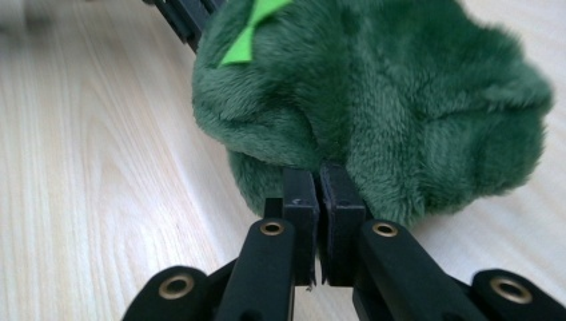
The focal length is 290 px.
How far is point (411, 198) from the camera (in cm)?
9.1
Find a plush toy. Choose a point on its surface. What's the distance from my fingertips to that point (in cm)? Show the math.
Where the fingertips would meet: at (305, 177), depth: about 11.2 cm
Plush toy: at (383, 88), depth: about 10.8 cm
Forward = object depth - fingertip depth = 10.8 - 11.2 = -0.4 cm
Right of the fingertips: about 2.9 cm
Down from the fingertips: about -3.3 cm
Total distance = sqrt(forward^2 + right^2 + down^2) = sqrt((-0.4)^2 + 2.9^2 + (-3.3)^2) = 4.4 cm
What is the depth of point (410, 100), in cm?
10.7
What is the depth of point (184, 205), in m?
0.156
